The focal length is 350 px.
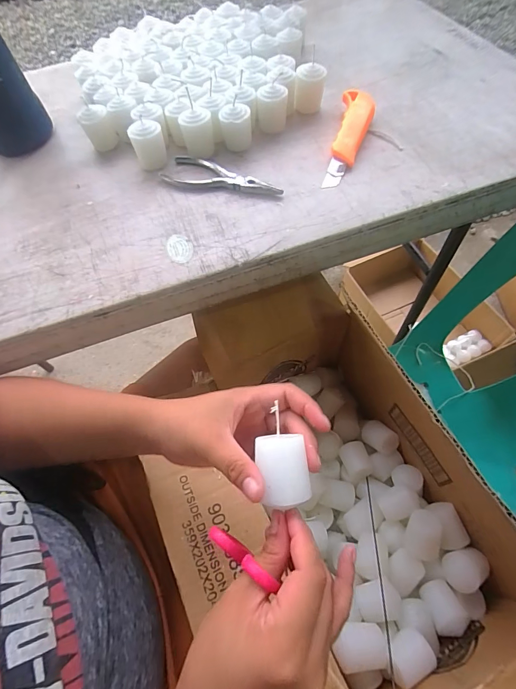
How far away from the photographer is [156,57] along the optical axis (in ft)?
1.579

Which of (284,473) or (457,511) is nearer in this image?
(284,473)

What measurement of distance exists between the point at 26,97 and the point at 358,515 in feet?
2.233

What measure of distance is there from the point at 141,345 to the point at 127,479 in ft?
2.631

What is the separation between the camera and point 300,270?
37.9cm

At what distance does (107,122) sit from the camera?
0.439m

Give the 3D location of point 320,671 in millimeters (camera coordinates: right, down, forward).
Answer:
(32, 168, 178)

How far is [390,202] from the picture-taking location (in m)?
0.376

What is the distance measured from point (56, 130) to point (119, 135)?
12.2 centimetres

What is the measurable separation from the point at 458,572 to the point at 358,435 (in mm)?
190

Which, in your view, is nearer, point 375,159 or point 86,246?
point 86,246

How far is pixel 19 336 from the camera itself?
1.075 feet

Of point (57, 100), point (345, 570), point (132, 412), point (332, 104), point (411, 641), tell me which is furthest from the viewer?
point (57, 100)

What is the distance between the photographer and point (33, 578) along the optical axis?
8.83 inches

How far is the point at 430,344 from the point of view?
2.044 ft

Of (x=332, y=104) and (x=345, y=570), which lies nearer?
(x=345, y=570)

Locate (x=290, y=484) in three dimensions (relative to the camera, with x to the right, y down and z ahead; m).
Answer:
(0.021, 0.089, 0.219)

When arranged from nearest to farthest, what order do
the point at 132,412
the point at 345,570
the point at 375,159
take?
the point at 345,570 → the point at 132,412 → the point at 375,159

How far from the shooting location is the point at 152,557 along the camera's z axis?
0.376 meters

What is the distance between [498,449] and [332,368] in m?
0.296

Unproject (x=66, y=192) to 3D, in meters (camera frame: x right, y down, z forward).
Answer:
(-0.230, -0.182, 0.415)

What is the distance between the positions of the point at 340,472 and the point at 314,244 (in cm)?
32.1

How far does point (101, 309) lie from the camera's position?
335 millimetres
